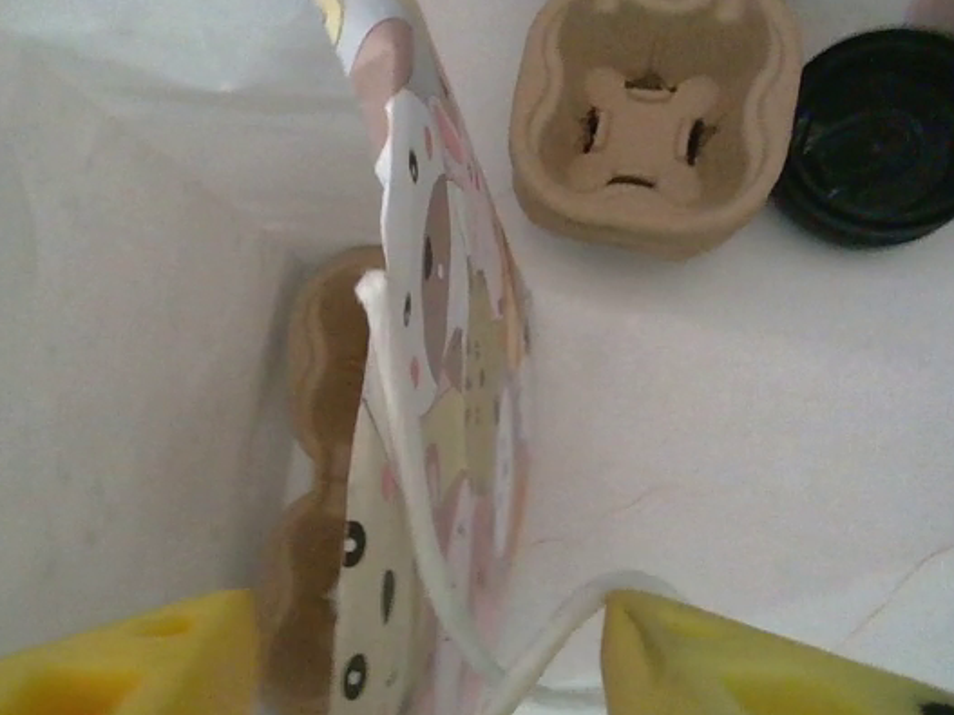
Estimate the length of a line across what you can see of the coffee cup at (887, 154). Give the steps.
Physical size ≈ 9.1 cm
Edges: (887, 29), (887, 247)
Size in the image = 247 − 29 = 218 px
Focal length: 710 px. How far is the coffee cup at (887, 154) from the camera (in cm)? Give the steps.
Depth = focal length × physical size ÷ size in the image = 710 × 9.1 ÷ 218 = 29.6 cm
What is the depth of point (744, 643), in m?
0.08
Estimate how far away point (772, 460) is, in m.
0.33
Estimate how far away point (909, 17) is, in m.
0.33
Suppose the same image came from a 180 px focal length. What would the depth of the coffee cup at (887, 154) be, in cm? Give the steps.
Depth = focal length × physical size ÷ size in the image = 180 × 9.1 ÷ 218 = 7.5 cm
